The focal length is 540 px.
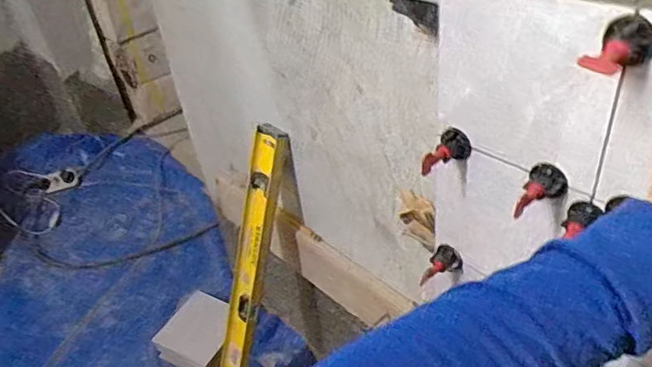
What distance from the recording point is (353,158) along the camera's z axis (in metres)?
0.694

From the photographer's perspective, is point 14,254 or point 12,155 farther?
point 12,155

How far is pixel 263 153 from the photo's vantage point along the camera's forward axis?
790mm

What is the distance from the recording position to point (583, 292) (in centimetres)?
26.9

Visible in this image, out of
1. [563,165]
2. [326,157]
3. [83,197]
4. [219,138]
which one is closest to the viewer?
[563,165]

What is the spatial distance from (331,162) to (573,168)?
364 mm

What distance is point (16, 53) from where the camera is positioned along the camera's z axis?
1.714 metres

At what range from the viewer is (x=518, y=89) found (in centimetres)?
41.9

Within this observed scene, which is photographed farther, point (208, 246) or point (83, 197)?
point (83, 197)

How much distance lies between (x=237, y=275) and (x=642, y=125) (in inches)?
26.64

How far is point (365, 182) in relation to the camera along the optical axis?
2.278 feet

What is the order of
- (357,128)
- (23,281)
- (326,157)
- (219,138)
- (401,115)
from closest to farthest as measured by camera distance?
(401,115), (357,128), (326,157), (219,138), (23,281)

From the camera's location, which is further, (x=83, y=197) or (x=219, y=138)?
(x=83, y=197)

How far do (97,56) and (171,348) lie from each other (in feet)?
3.740

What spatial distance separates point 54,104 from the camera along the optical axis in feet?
6.495

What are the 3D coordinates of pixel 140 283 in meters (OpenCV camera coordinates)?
(-0.475, 0.255, 1.380)

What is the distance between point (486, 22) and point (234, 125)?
1.932 feet

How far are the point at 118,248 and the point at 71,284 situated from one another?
17.1 centimetres

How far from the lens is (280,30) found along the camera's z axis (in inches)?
26.11

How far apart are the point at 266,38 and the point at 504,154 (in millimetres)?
365

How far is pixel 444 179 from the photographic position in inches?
21.14

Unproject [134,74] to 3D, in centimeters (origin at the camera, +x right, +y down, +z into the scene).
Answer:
(-65.2, -37.4, 182.5)

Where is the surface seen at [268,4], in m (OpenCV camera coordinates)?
(-0.071, -0.222, 0.660)
